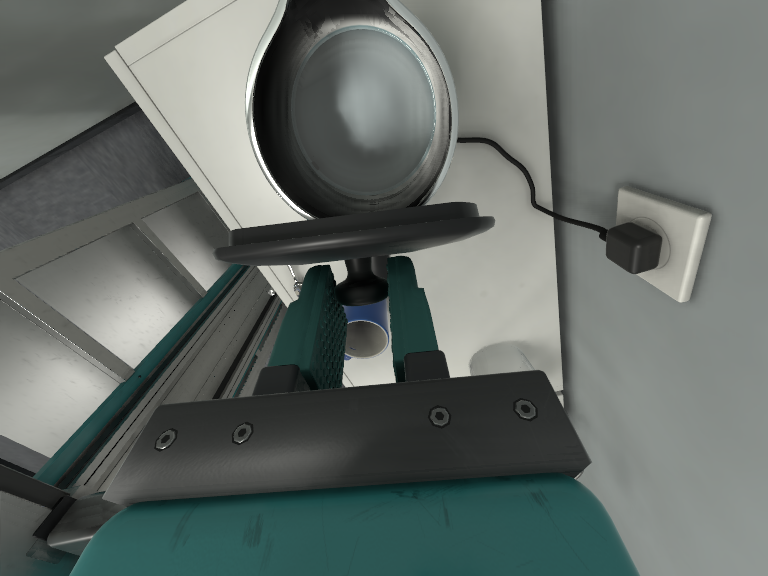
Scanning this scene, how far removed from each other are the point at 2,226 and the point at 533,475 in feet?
7.158

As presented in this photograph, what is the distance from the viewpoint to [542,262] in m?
0.446

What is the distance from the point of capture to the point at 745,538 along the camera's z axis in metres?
0.267

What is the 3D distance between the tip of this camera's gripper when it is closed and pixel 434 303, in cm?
37.1

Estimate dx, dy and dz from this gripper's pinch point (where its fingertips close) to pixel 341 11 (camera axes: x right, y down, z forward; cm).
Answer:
(-2.0, -18.7, 5.5)

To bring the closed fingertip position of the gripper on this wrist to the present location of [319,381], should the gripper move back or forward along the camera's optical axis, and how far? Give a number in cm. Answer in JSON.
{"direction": "back", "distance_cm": 4.3}

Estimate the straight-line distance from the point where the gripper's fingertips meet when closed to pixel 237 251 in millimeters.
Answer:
58

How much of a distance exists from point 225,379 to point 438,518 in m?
0.773

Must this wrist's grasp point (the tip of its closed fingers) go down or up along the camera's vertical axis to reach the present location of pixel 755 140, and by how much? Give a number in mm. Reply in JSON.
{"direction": "up", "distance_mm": 88}

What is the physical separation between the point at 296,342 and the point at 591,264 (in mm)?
420

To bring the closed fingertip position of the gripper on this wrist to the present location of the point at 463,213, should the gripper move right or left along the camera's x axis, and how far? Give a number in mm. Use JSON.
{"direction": "right", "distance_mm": 35}

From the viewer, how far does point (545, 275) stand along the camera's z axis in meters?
0.460

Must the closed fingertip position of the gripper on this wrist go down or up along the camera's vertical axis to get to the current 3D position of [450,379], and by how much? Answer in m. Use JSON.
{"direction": "down", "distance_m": 0.019}

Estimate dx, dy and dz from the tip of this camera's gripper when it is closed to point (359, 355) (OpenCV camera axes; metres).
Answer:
(-0.029, 0.102, 0.296)

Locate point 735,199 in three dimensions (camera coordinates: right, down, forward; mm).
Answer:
(230, -58, 182)

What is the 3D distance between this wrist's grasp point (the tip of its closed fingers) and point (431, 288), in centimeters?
35.2

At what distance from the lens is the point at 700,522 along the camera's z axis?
1.067 feet

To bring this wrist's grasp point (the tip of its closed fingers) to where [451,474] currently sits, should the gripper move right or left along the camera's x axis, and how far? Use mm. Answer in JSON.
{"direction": "right", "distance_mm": 21}

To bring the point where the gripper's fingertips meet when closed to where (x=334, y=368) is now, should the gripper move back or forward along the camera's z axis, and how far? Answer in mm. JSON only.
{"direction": "back", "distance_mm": 23}

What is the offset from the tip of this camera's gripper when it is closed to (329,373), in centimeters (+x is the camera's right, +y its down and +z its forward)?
(-1.1, 2.9, -3.1)
